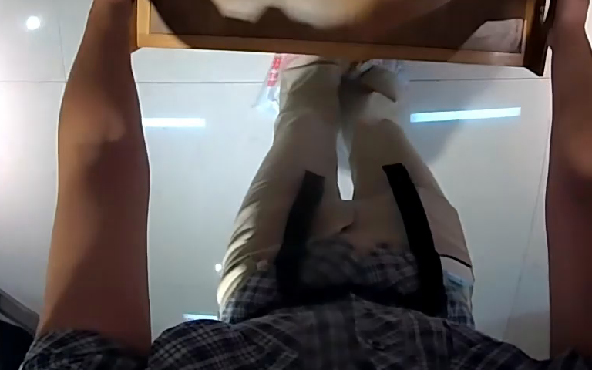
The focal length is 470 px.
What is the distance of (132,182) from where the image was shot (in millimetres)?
371

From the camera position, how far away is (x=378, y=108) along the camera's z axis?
121.3 centimetres

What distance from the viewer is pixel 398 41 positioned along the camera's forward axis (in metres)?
0.68

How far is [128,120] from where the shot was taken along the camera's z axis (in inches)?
15.70

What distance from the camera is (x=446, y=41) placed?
678 millimetres

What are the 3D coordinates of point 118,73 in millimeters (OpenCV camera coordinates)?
(-172, -100, 424)

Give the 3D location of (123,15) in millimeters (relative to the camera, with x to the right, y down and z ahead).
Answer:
(-197, -181, 480)

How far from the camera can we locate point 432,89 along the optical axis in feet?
4.37

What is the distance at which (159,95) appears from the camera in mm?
1394

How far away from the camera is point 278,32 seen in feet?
2.23

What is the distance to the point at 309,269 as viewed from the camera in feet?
1.62
